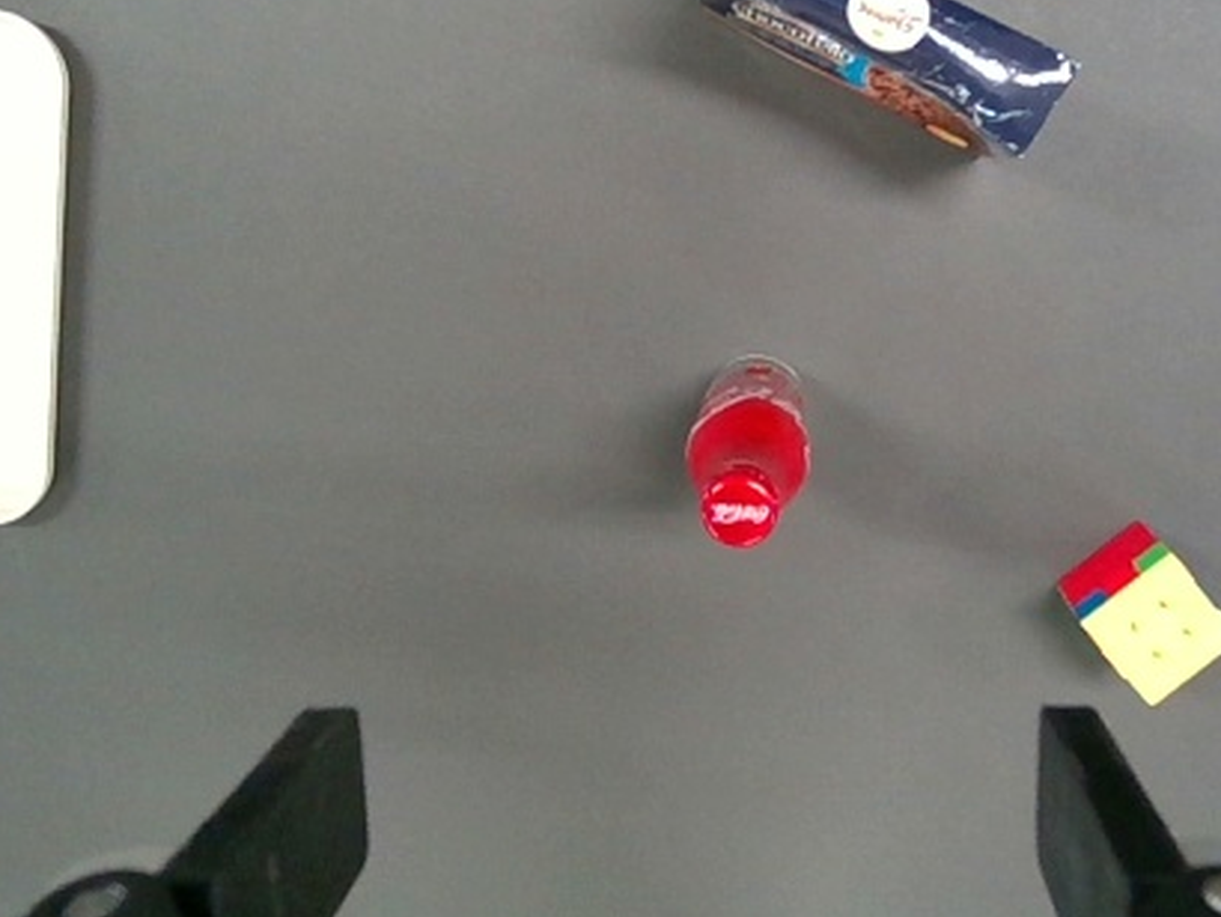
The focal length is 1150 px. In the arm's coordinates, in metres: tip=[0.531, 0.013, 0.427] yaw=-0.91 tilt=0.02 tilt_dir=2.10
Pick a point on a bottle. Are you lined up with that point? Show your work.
Bottle: pixel (751, 430)
Going straight down, the gripper lands at: (761, 331)
Gap right in the image ≈ -0.001 m
Gap up in the image ≈ -0.022 m
Image right, in the arm's axes = (cos(yaw), sin(yaw)) = (cos(-0.91), sin(-0.91)) = (0.614, -0.790)
Image up, in the arm's axes = (-sin(yaw), cos(yaw)) = (0.790, 0.614)
Move = gap right × image right + gap up × image up = -0.001 × (0.614, -0.790) + (-0.022) × (0.790, 0.614) = (-0.018, -0.013) m
New position = tip + move = (0.531, 0.013) + (-0.018, -0.013) = (0.513, 0.000) m
Distance to move = √((-0.018)² + (-0.013)²) = 0.022 m
Lined up (within 0.02 m)? 0.022 ≥ 0.02, so no
